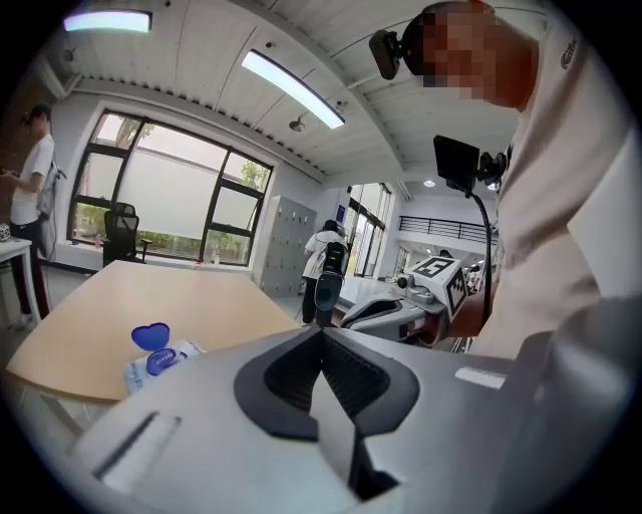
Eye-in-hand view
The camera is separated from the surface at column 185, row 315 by 0.458 m.
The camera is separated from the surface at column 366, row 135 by 1.882 m.
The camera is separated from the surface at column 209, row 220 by 2.413 m.
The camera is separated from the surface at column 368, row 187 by 4.527 m.
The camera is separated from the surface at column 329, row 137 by 2.159 m.
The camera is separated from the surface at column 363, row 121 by 1.635 m.
